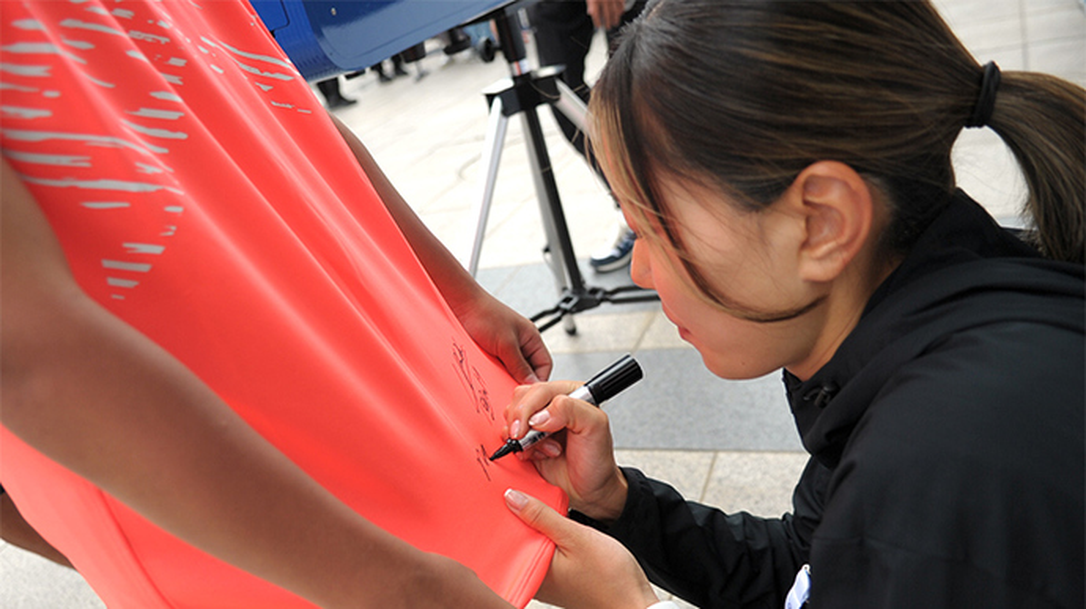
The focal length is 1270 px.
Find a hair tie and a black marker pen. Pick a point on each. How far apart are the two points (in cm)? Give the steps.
Hair tie: pixel (986, 96), depth ≈ 76.0 cm
Black marker pen: pixel (586, 394), depth ≈ 95.1 cm
Offset across the image ≈ 30.1 cm
Depth offset = 95.1 − 76.0 = 19.1 cm
Total distance = √(offset across the image² + depth offset²) = √(30.1² + 19.1²) = 35.6 cm
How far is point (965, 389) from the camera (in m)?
0.690
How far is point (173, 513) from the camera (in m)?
0.641
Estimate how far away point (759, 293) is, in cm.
80.5
